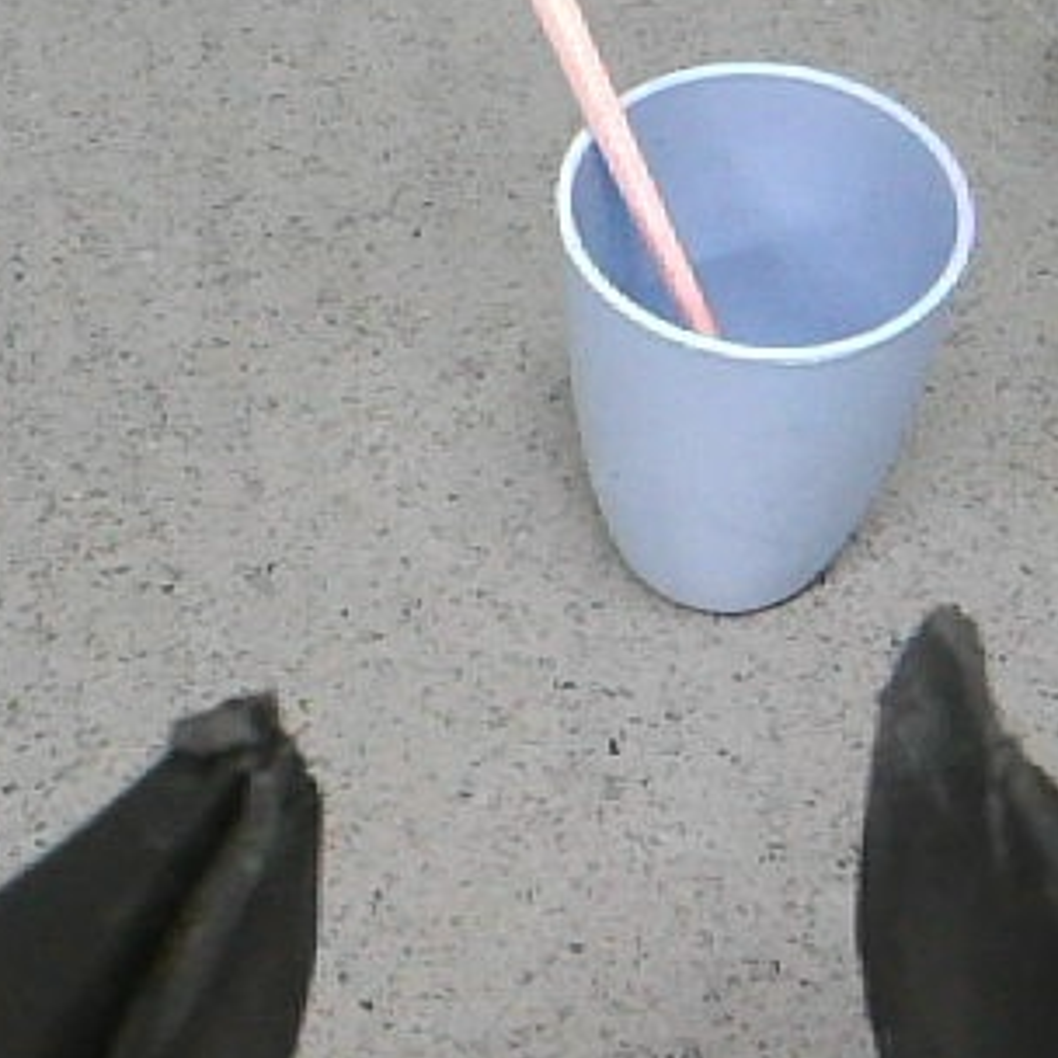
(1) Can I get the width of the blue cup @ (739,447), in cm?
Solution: 6.8cm.
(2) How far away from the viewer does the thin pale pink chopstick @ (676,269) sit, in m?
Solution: 0.340m.
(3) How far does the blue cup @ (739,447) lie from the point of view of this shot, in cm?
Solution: 31.8cm.
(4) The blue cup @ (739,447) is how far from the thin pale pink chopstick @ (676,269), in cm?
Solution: 4.3cm.
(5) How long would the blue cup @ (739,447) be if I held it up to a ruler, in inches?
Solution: 4.5in.
